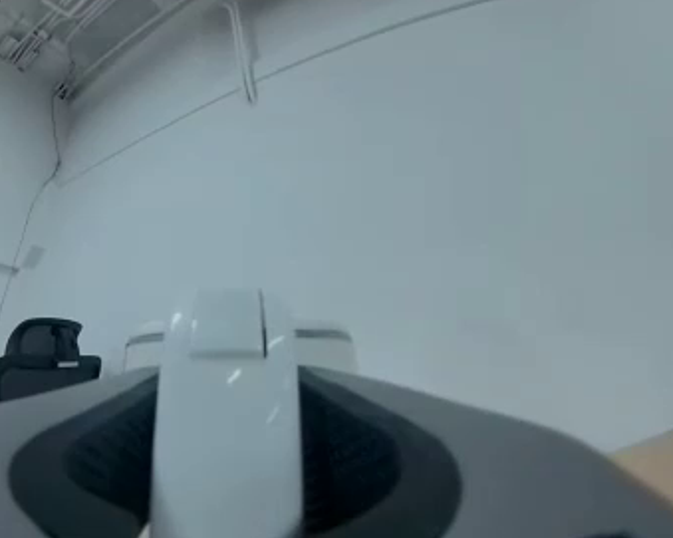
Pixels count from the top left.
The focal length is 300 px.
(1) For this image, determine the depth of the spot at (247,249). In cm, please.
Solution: 88 cm
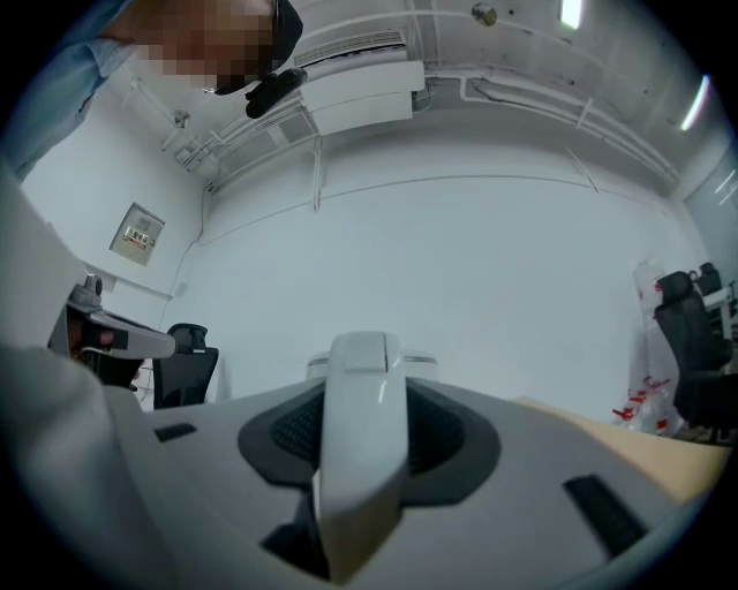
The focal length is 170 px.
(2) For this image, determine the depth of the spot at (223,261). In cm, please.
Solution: 121 cm
